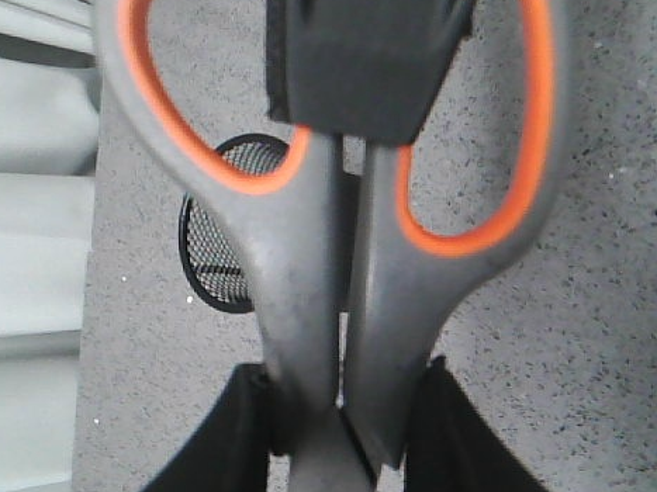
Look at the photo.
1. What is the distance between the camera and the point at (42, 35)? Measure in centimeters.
Depth: 57.1 cm.
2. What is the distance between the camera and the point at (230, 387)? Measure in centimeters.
Depth: 10.3 cm.
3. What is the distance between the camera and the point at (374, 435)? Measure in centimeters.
Depth: 11.0 cm.
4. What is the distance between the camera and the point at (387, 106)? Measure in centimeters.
Depth: 8.9 cm.
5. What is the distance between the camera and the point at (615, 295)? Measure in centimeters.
Depth: 31.6 cm.
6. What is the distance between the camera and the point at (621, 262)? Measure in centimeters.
Depth: 31.7 cm.
